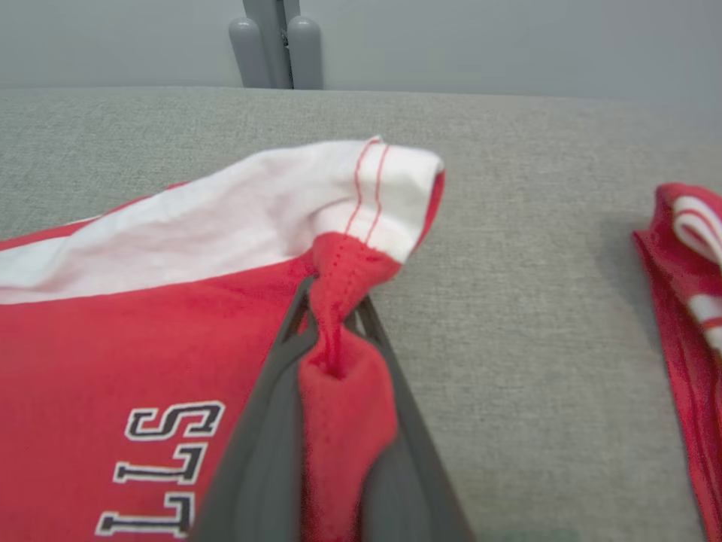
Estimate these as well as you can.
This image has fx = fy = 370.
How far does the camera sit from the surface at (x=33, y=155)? approximately 0.175 m
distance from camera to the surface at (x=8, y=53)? approximately 0.438 m
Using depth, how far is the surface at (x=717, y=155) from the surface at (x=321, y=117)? approximately 0.213 m
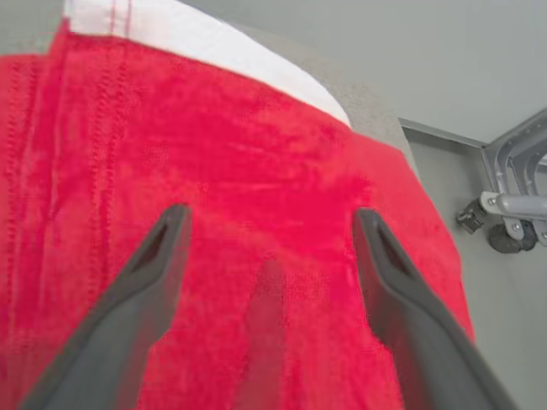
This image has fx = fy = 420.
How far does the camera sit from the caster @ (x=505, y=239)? approximately 0.760 m
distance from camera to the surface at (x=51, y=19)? approximately 0.217 m
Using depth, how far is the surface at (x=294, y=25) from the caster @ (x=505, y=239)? approximately 0.550 m
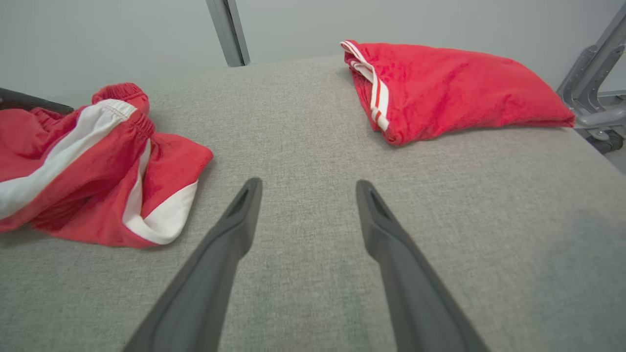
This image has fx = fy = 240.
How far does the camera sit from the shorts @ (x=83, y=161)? approximately 0.151 m
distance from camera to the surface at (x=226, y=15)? approximately 0.564 m
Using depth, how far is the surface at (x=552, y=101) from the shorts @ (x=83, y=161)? approximately 0.400 m
